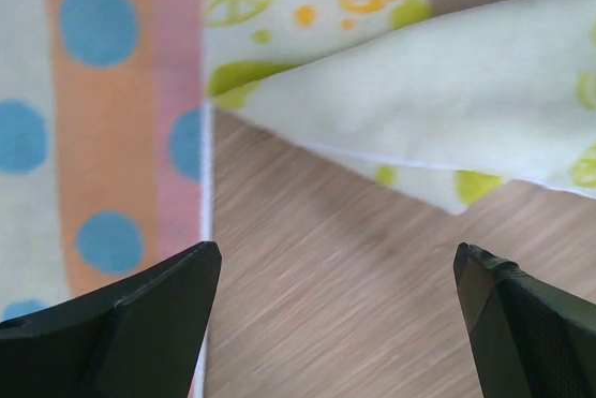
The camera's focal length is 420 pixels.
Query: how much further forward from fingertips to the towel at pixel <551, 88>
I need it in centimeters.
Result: Close to 11.4 centimeters.
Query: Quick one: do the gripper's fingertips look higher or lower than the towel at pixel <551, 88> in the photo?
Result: The gripper's fingertips are lower in the photo.
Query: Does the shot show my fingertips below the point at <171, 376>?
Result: No.
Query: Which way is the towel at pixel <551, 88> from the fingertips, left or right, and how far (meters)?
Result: Something like 0.118 meters to the right.
